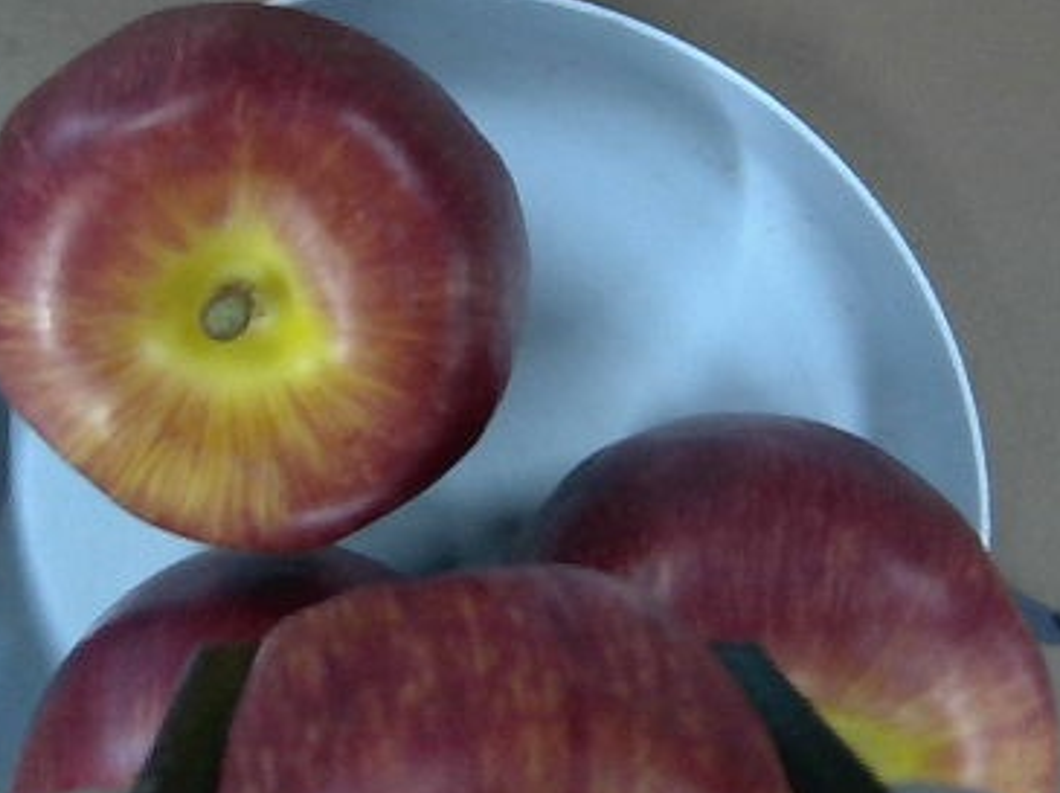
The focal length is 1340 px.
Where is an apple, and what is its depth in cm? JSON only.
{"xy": [245, 251], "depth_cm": 17.2}
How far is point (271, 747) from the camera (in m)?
0.117
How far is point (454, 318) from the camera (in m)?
0.175
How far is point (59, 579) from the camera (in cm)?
25.2
